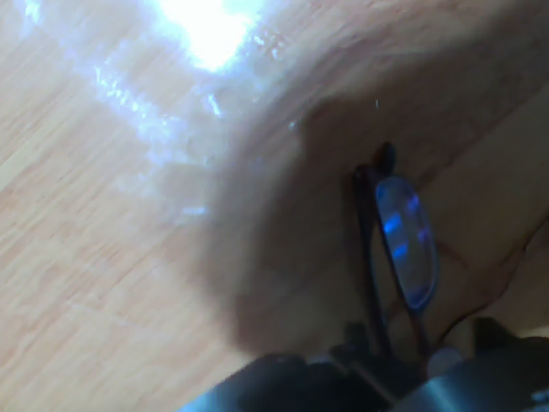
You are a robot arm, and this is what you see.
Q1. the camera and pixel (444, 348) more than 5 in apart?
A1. yes

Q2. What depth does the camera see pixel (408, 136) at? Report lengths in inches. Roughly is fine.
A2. 9 in

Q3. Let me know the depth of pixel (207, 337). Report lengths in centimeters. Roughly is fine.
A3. 24 cm

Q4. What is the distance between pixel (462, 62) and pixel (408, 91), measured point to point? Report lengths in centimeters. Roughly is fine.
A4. 2 cm

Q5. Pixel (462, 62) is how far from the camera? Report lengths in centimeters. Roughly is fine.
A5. 22 cm

